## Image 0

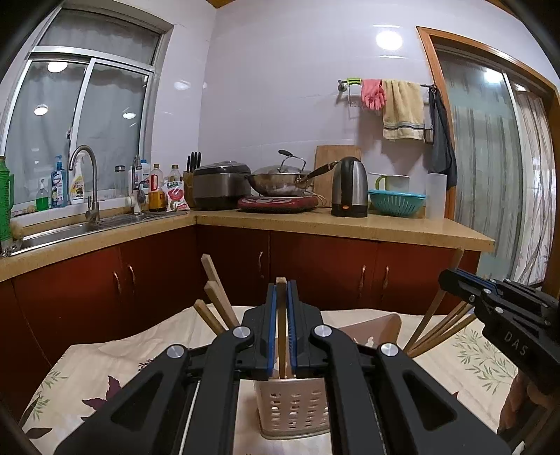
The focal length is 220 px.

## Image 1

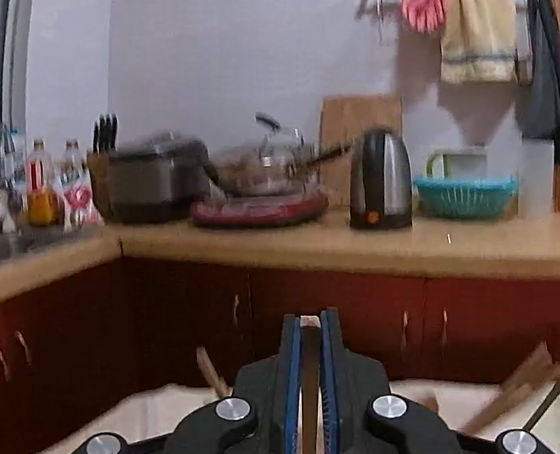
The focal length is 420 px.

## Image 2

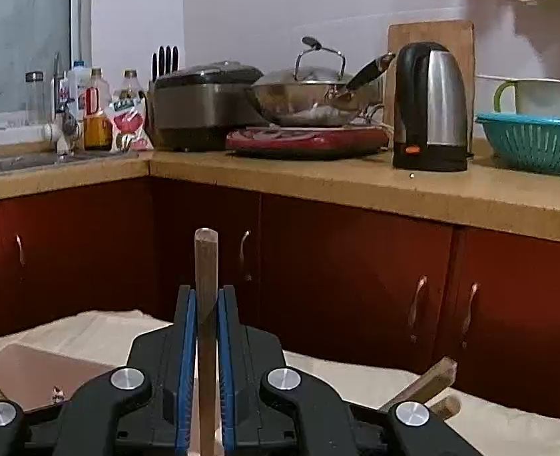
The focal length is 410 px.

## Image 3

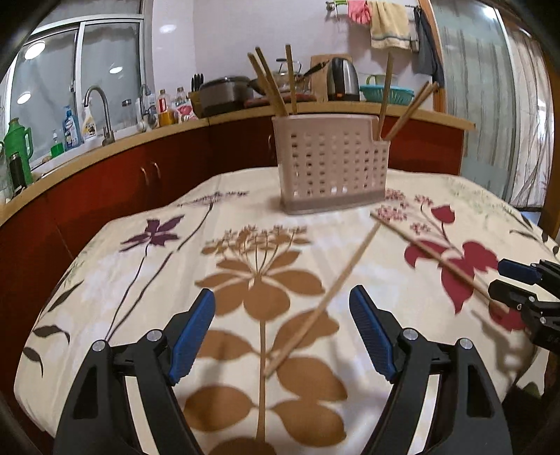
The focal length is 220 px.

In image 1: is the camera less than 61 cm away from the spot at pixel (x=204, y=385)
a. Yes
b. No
b.
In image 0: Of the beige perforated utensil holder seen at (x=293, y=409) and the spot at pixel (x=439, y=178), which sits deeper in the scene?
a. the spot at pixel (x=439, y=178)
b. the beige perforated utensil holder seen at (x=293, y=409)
a.
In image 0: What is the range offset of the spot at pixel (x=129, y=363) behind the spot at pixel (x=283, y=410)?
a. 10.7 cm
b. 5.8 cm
a.
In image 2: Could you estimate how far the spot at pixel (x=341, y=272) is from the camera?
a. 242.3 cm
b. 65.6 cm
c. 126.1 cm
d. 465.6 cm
b.
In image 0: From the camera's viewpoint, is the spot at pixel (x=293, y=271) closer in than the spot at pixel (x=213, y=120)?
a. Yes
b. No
a.
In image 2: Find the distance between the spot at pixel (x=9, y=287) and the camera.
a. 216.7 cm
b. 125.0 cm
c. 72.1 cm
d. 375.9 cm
c.
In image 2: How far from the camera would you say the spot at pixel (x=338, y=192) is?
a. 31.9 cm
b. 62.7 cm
b.
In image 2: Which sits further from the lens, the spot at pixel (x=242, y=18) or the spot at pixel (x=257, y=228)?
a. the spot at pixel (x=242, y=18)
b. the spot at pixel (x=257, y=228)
a.
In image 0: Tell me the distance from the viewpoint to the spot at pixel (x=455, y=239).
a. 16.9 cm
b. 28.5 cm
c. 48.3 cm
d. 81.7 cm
c.
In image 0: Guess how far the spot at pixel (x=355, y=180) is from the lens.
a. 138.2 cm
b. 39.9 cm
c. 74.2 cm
c.
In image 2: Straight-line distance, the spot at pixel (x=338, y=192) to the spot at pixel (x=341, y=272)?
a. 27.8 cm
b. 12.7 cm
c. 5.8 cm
b.
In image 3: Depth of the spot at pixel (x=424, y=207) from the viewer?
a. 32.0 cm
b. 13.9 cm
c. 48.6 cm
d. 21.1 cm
a.
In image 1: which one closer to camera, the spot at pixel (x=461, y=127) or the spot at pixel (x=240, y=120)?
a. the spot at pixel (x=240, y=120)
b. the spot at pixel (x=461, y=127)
b.
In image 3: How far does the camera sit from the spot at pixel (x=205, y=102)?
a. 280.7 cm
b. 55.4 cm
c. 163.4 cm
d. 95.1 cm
d.
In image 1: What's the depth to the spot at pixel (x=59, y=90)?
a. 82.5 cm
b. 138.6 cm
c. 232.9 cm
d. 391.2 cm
b.
